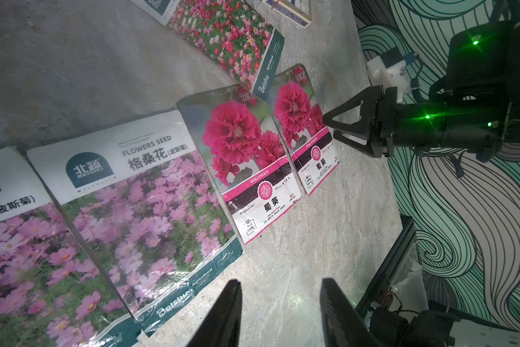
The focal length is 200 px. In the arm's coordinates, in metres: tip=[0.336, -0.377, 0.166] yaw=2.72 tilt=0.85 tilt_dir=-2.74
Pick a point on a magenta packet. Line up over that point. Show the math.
Magenta packet: at (243, 145)
Going straight down, the gripper lands at: (195, 236)
Offset right in the image ≈ 0.054 m
Offset up in the image ≈ 0.101 m
Image right, in the arm's axes = (cos(yaw), sin(yaw)) = (cos(2.72), sin(2.72)) = (-0.912, 0.409)
Image up, in the arm's axes = (-sin(yaw), cos(yaw)) = (-0.409, -0.912)
Move = offset right × image right + offset up × image up = 0.054 × (-0.912, 0.409) + 0.101 × (-0.409, -0.912) = (-0.091, -0.070) m
Goal = tip + move = (0.336, -0.377) + (-0.091, -0.070) = (0.245, -0.447) m
Length of the move = √((-0.091)² + (-0.070)²) = 0.115 m
Lined up before moving (within 0.02 m)? 0.115 ≥ 0.02, so no
